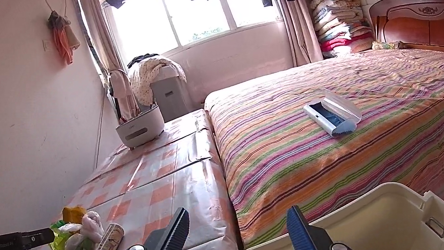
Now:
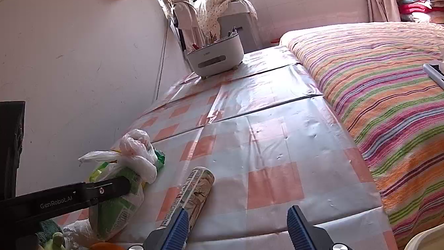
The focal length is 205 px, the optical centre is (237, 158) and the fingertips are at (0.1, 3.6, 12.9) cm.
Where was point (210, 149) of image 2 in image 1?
[126, 210]
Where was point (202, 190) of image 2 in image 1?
[114, 237]
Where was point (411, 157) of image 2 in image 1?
[266, 194]
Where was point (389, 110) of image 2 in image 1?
[256, 160]
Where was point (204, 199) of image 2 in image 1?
[117, 244]
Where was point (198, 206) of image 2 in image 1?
[112, 248]
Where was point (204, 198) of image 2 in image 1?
[116, 243]
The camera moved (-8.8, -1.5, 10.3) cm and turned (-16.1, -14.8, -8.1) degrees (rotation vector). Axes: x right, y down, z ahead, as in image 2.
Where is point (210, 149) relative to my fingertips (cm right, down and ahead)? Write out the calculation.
Same point in image 1: (126, 210)
Lens distortion: too large to triangulate
Estimated depth: about 31.1 cm
Right of the camera = (x - centre x) * depth / focal length = (210 - 237) * 31.1 / 205 = -4.1 cm
Down from the camera = (y - centre y) * depth / focal length = (149 - 158) * 31.1 / 205 = -1.4 cm
Offset = (right, down, depth) - fingertips = (-4.1, -1.4, 31.1) - (0.1, 3.6, 12.9) = (-4.2, -5.0, 18.2) cm
Between the fingers? no
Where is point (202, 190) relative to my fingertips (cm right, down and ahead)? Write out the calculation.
Same point in image 1: (114, 237)
Lens distortion: too large to triangulate
Estimated depth: about 21.5 cm
Right of the camera = (x - centre x) * depth / focal length = (202 - 237) * 21.5 / 205 = -3.7 cm
Down from the camera = (y - centre y) * depth / focal length = (190 - 158) * 21.5 / 205 = 3.4 cm
Offset = (right, down, depth) - fingertips = (-3.7, 3.4, 21.5) - (0.1, 3.6, 12.9) = (-3.8, -0.2, 8.6) cm
Between the fingers? no
